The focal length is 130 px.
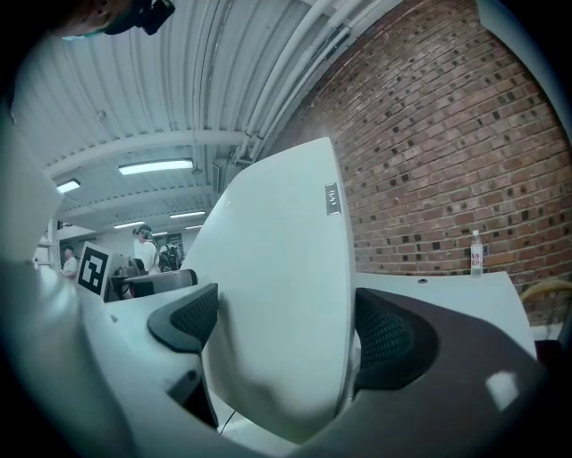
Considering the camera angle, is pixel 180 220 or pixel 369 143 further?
pixel 180 220

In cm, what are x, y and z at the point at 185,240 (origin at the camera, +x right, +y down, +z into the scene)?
(-391.6, 59.4, 455.0)

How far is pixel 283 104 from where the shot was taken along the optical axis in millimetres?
1165

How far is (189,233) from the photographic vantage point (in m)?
4.64

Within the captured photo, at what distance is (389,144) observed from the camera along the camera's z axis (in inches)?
25.06

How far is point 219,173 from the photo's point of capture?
2467 mm

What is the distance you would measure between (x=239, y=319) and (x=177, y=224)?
5571 millimetres

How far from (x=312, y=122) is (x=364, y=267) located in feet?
4.61

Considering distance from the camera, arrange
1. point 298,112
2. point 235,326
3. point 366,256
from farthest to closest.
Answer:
1. point 298,112
2. point 366,256
3. point 235,326

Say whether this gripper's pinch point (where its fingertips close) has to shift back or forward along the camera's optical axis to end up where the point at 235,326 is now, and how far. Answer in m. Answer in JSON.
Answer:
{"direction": "back", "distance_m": 0.032}

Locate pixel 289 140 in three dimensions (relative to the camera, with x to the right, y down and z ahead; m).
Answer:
(0.039, -1.041, 1.517)

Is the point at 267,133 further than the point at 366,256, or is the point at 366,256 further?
the point at 267,133

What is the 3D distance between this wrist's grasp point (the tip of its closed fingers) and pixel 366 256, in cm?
102.0

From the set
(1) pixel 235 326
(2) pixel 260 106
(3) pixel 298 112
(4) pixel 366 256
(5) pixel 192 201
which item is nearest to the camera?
(1) pixel 235 326

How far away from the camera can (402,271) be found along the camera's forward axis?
2.222 ft

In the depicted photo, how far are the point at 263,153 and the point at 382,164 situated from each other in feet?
6.69

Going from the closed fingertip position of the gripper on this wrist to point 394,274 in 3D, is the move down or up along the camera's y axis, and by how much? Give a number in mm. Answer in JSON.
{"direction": "down", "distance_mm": 273}

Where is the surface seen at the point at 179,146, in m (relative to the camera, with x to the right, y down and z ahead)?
(-1.808, -1.334, 1.742)

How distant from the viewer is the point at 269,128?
1.47 m

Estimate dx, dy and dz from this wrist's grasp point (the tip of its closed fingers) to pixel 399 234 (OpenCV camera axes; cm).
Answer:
(70.3, 0.8, 58.3)

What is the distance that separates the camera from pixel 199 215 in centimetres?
400.9

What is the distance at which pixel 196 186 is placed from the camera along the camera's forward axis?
3146 mm

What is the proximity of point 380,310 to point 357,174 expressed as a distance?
40.70 inches

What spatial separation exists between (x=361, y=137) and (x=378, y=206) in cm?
50.0

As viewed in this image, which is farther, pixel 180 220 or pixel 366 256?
pixel 180 220

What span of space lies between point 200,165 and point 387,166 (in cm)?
305.6

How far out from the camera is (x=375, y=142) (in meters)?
0.70
